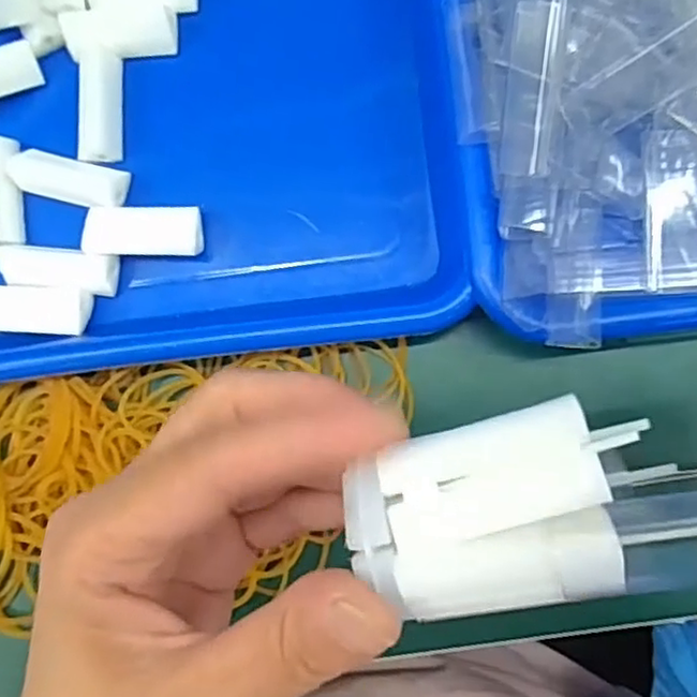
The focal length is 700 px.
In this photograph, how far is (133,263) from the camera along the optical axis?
0.29 m

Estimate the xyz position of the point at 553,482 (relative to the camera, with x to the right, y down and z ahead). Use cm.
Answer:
(4.2, 2.7, 14.6)

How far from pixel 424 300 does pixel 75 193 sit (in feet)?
0.48

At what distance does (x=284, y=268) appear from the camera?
11.34 inches

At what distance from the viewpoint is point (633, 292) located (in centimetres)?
24.5

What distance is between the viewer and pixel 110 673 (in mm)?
160

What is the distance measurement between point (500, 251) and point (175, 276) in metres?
0.13

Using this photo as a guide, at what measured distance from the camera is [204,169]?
296mm

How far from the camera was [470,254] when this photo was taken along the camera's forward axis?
0.839 feet

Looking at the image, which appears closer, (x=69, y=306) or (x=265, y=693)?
(x=265, y=693)

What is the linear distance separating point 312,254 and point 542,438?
0.528ft

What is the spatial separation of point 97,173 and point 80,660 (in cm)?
19.2

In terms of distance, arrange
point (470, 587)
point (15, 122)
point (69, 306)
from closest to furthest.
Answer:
point (470, 587), point (69, 306), point (15, 122)

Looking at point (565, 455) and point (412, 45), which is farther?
point (412, 45)

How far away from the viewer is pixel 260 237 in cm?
29.2

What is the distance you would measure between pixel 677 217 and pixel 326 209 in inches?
5.23

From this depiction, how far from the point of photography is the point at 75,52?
0.29 metres

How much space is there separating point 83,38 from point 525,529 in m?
0.26

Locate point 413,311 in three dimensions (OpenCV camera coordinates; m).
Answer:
(0.024, -0.014, 0.265)

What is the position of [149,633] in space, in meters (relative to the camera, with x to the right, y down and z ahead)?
(-0.046, 0.065, 0.164)

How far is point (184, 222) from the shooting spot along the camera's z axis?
27.9 centimetres

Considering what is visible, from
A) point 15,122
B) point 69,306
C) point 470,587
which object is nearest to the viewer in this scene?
point 470,587

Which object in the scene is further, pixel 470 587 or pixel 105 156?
pixel 105 156
